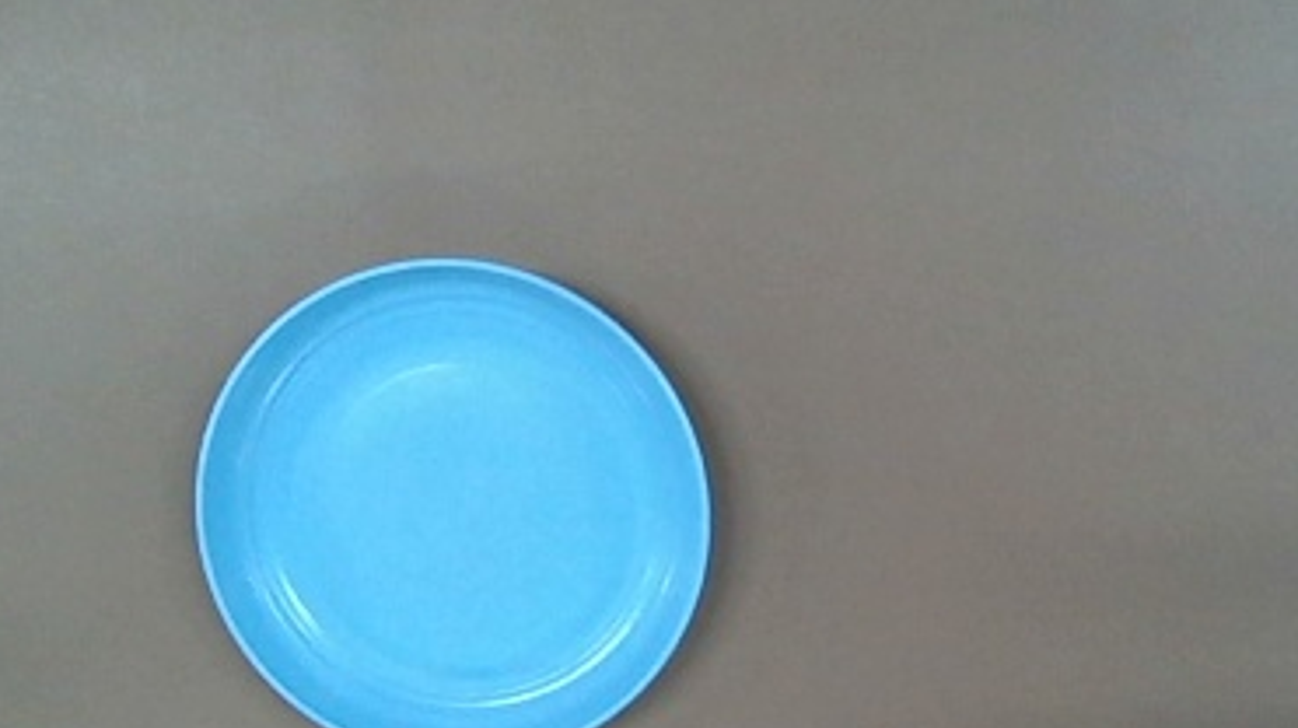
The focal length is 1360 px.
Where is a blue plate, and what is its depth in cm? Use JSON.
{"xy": [456, 509], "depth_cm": 54.2}
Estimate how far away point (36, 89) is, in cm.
51.6
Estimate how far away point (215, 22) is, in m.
0.510
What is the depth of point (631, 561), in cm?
54.3
